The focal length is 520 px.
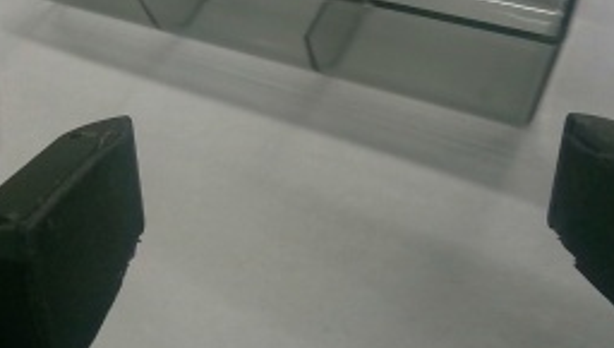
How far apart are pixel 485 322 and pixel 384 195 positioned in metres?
0.041

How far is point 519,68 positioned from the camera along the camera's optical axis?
0.113m

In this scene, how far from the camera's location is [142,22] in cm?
17.4

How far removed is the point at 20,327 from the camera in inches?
2.57

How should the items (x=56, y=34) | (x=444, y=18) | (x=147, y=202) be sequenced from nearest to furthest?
(x=444, y=18) → (x=147, y=202) → (x=56, y=34)

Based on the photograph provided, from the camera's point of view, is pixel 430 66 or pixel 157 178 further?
pixel 157 178

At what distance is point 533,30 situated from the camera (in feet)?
0.514

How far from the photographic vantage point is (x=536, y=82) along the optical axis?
0.380 ft

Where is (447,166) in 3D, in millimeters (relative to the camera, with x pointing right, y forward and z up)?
(39, 144, 2)

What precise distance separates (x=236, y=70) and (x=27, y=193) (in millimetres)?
110

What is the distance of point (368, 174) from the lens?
0.482 feet

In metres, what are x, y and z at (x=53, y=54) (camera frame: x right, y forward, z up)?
(-0.093, 0.190, 0.044)

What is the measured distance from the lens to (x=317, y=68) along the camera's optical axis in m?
0.150

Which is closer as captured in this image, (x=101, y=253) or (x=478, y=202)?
(x=101, y=253)

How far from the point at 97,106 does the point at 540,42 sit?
13.8 centimetres

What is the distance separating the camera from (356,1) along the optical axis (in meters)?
0.116

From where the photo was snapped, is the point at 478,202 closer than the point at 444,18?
No

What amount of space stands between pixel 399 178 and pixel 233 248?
1.94 inches

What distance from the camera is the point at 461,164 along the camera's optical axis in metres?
0.144

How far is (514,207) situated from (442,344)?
0.040 m

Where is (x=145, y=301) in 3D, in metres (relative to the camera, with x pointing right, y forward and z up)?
(-0.044, 0.142, -0.034)

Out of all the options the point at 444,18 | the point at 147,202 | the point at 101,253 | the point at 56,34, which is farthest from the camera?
the point at 56,34
